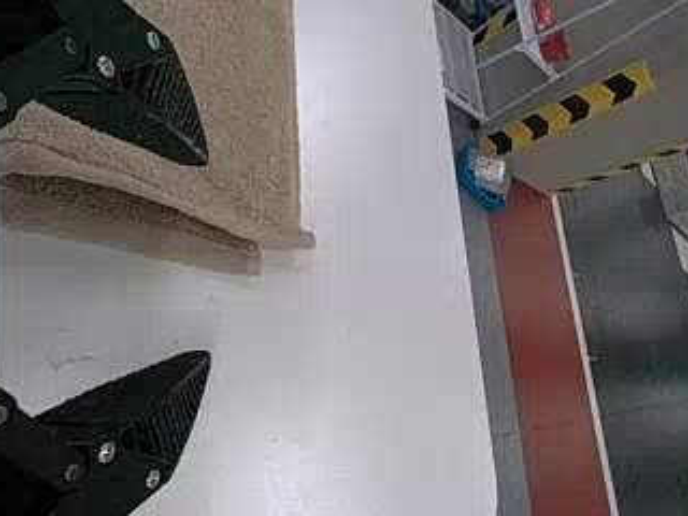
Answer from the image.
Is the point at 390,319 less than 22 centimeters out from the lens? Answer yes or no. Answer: no
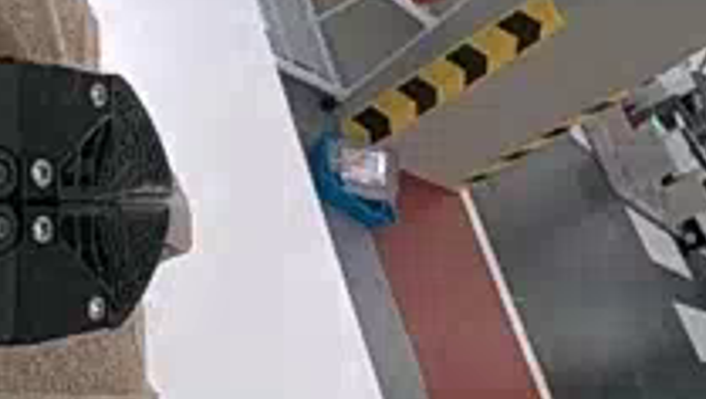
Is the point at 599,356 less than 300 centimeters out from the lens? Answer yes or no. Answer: no
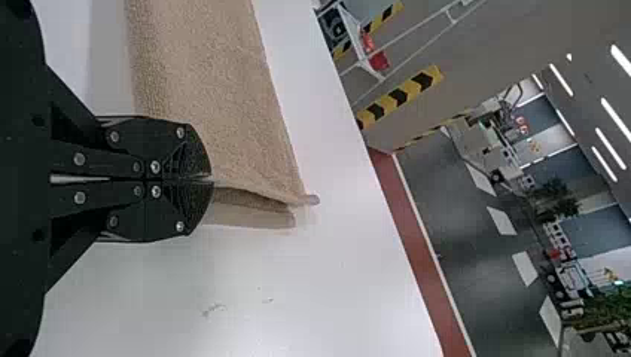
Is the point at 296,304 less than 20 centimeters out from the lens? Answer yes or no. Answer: no
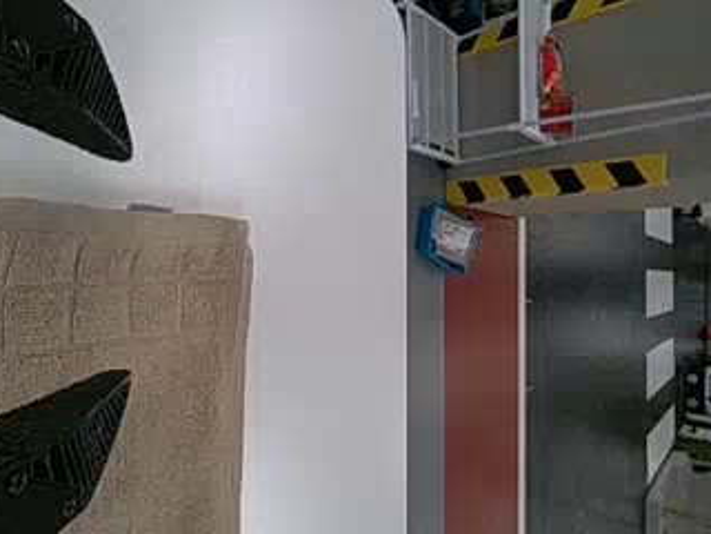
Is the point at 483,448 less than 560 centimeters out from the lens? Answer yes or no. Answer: yes
